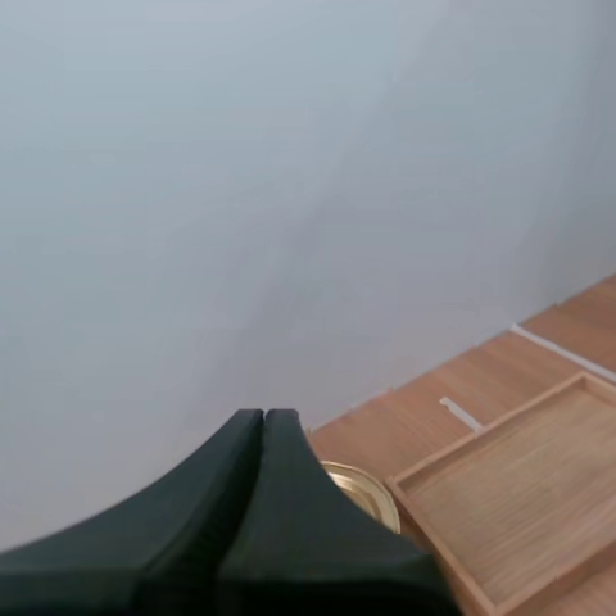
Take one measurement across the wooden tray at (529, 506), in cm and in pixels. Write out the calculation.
True size ~ 16.4 cm
Edge pixels: (516, 409), (614, 557)
Apparent size = sqrt((614 - 516)**2 + (557 - 409)**2) = 178 px
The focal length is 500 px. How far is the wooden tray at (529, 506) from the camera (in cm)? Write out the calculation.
Depth = focal length * true size / apparent size = 500 * 16.4 / 178 = 46.1 cm
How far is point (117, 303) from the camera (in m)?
0.472
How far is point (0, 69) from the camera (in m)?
0.376
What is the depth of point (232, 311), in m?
0.523
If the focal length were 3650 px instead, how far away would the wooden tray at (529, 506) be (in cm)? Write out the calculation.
Depth = focal length * true size / apparent size = 3650 * 16.4 / 178 = 336.3 cm
